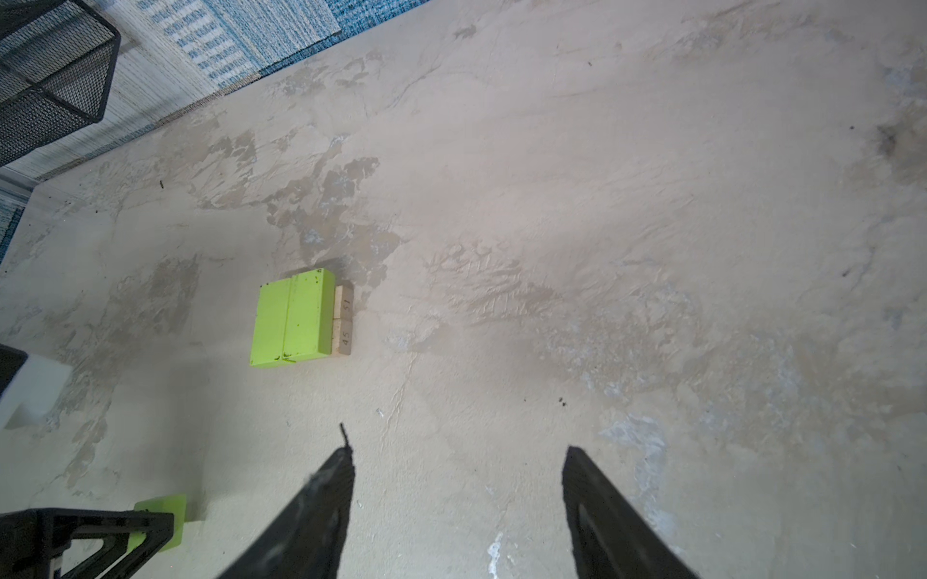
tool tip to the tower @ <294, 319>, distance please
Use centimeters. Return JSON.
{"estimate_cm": 19}
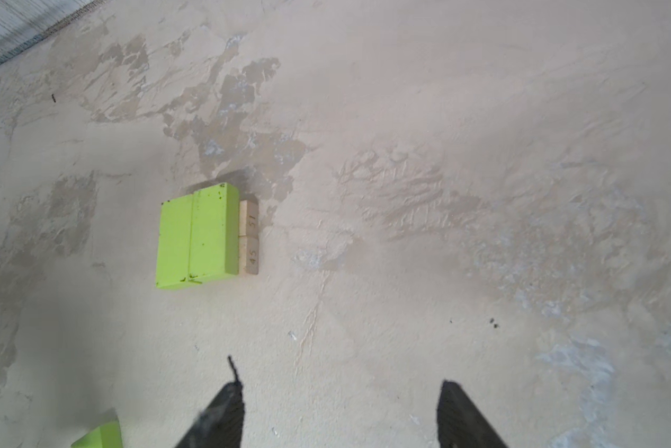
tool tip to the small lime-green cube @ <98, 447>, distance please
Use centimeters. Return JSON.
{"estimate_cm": 25}
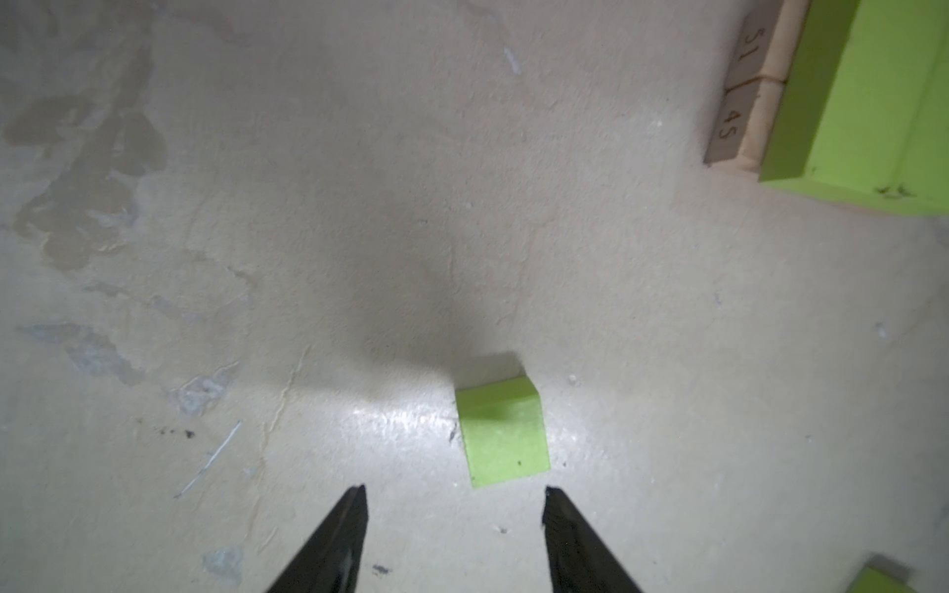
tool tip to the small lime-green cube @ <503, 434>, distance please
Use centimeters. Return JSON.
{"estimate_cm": 3}
